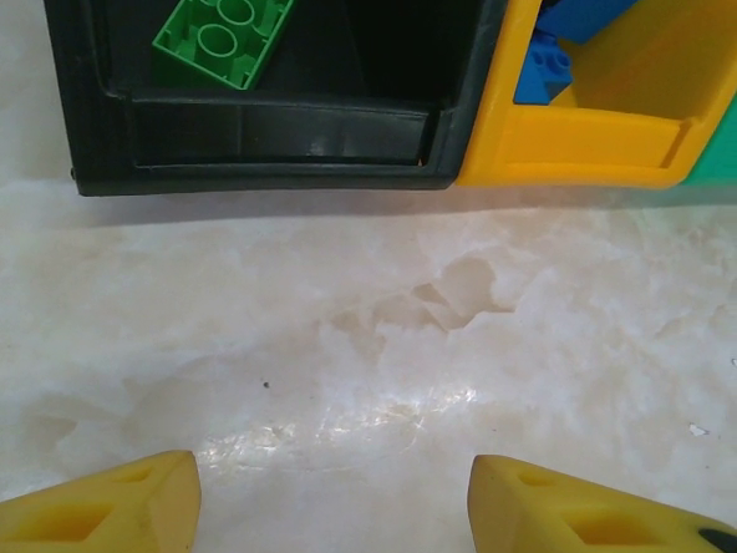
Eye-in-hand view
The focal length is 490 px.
[request] Please say if the yellow-orange bin near <675, 82> is on the left or right of the tool.
[reply] right
[request] Work out how far the green brick near <218, 40> is from the camera's viewpoint. (in m) Number only.
[reply] 0.165
[request] How far sideways, vertically and forward or back is the black rectangular bin near <365, 101> from the tool tip? (in m) Number only. Count right and up and forward as positive.
[reply] [0.009, 0.061, 0.092]
[request] Along the approach direction, how far must the gripper still advance to reach the blue lego near <578, 18>? (in m) Number only.
[reply] 0.174
[request] Is the green brick near <218, 40> positioned to the left or right of the gripper in this frame?
[reply] left
[request] how much to nudge the hand left or right for the blue lego near <578, 18>
(in m) Number only. Use signs: + is right.
[reply] 0.105
